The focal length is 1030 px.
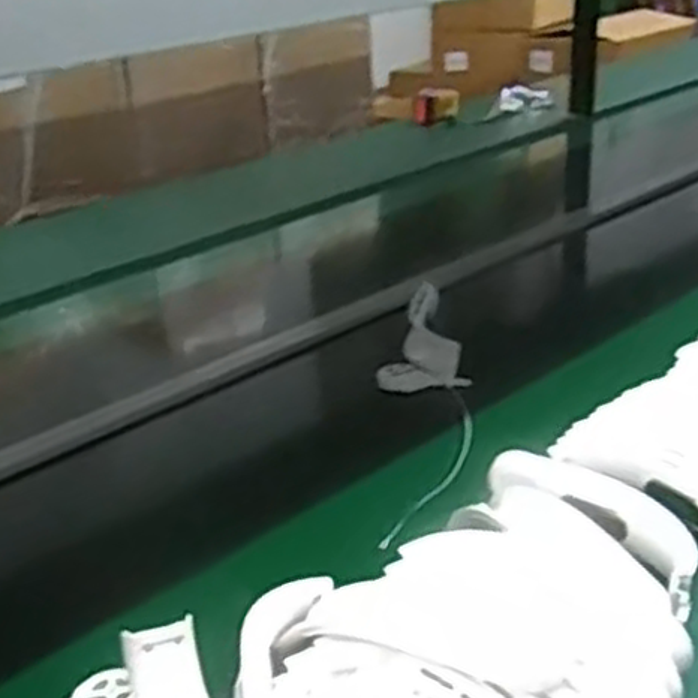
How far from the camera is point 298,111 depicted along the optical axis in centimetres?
260.3

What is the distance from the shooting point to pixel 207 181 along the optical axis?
238.5 centimetres

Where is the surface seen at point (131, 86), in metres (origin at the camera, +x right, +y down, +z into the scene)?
(-0.446, -0.532, 2.134)

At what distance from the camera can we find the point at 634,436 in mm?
883

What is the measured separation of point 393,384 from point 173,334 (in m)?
1.697

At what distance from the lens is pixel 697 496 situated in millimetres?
804

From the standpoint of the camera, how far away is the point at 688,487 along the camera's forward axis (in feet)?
2.676

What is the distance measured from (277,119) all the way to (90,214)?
574 mm

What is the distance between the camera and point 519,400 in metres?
1.058

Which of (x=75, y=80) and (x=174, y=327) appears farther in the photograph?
(x=174, y=327)

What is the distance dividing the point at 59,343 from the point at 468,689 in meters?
1.805

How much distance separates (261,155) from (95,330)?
0.575 m

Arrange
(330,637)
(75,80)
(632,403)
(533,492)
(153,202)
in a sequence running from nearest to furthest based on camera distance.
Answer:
1. (330,637)
2. (533,492)
3. (632,403)
4. (75,80)
5. (153,202)

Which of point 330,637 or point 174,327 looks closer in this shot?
point 330,637

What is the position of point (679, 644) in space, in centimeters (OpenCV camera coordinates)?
(20.3, 18.3, 63.6)

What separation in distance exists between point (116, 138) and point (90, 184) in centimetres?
11.0

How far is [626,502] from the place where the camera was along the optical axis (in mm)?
775

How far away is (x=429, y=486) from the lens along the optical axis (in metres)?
0.908

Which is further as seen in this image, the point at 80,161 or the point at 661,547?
the point at 80,161

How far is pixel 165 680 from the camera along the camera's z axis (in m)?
0.561

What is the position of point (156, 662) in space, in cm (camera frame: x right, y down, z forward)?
(-10.8, 17.7, 56.4)

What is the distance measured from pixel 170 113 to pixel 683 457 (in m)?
1.657

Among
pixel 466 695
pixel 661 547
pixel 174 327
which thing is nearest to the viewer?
pixel 466 695
